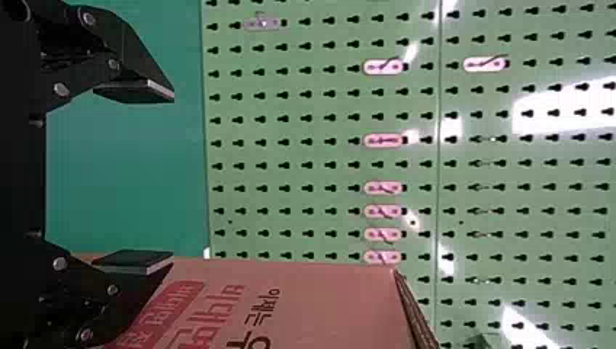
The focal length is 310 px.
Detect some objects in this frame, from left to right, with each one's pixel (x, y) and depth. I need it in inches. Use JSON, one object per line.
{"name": "pink plastic clip", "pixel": [256, 23], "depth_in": 26.1}
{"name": "pink plastic clip", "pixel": [371, 188], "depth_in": 26.9}
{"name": "pink plastic clip", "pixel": [371, 211], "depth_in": 27.2}
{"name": "pink plastic clip", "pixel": [371, 67], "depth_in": 25.9}
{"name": "pink plastic clip", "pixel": [372, 140], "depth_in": 26.5}
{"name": "pink plastic clip", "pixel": [372, 234], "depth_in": 27.4}
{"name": "pink plastic clip", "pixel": [372, 256], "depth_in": 27.7}
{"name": "green metal pegboard", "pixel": [471, 141], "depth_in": 26.0}
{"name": "pink plastic clip", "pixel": [474, 64], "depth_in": 25.3}

